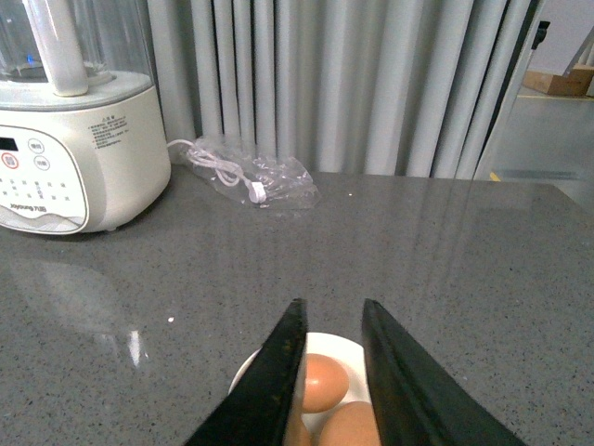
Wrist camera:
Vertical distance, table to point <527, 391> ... 0cm
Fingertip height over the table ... 20cm
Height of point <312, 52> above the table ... 19cm
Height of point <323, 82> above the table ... 15cm
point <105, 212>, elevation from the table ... 4cm
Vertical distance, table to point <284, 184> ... 3cm
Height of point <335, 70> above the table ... 17cm
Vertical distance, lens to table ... 27cm
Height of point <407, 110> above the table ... 11cm
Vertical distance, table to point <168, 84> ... 14cm
